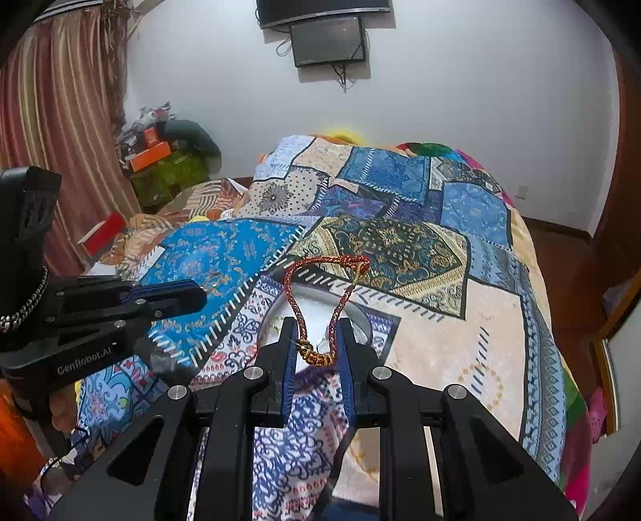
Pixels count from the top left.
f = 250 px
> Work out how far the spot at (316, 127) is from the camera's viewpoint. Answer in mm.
The spot at (316, 127) has a depth from the camera of 1323 mm.
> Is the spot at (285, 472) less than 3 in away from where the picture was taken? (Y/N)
N
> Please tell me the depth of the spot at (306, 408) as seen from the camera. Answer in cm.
Relative to the camera, the spot at (306, 408) sits at a depth of 17 cm.
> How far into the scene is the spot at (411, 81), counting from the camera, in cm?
The z-distance from the camera to the spot at (411, 81) is 98 cm.
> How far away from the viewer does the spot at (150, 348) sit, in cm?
Seen from the camera, the spot at (150, 348) lies at a depth of 22 cm.
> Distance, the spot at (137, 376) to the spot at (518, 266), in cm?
The distance from the spot at (137, 376) to the spot at (518, 266) is 57 cm.
